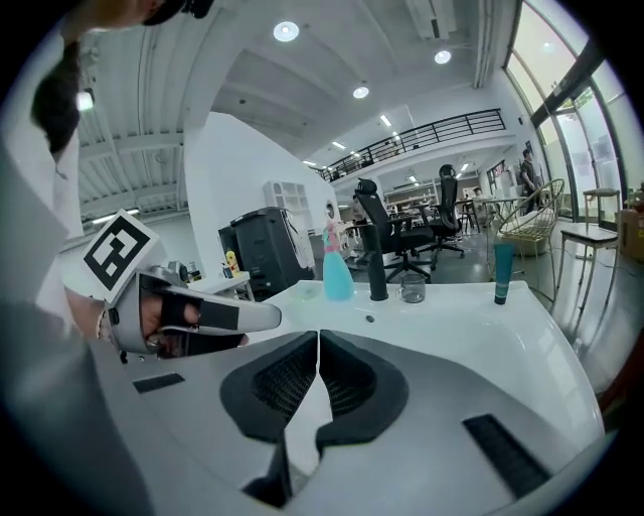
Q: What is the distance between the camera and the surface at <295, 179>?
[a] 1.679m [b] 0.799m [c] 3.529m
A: [c]
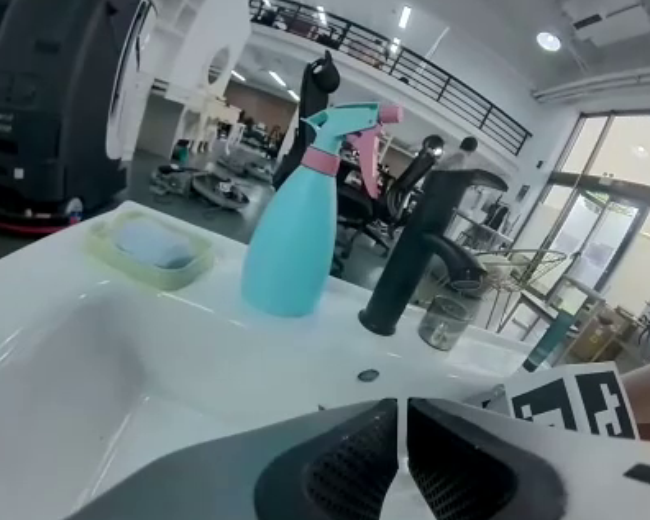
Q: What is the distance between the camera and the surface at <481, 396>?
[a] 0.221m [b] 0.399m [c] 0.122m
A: [a]
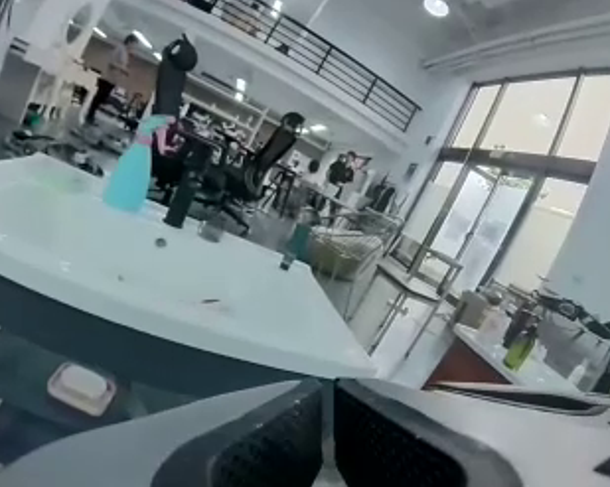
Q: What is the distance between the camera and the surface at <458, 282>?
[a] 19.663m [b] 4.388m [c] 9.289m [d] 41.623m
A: [b]
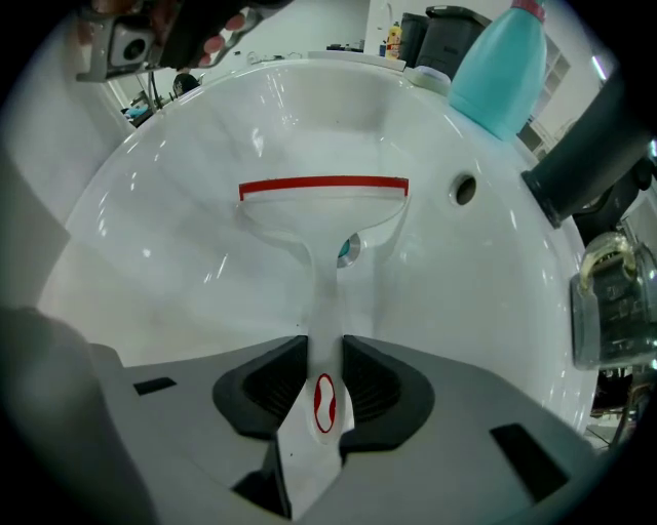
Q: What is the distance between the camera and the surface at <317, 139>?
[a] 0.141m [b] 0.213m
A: [b]
